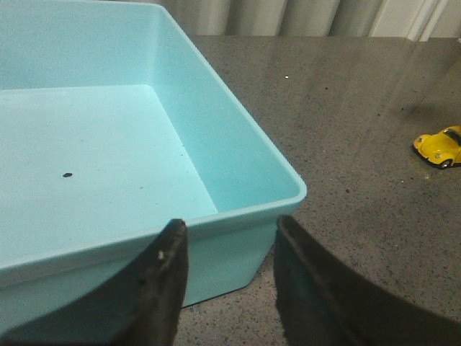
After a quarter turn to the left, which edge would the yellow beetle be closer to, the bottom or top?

top

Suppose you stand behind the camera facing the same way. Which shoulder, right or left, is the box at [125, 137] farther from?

right

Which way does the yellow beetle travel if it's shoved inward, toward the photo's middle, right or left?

left

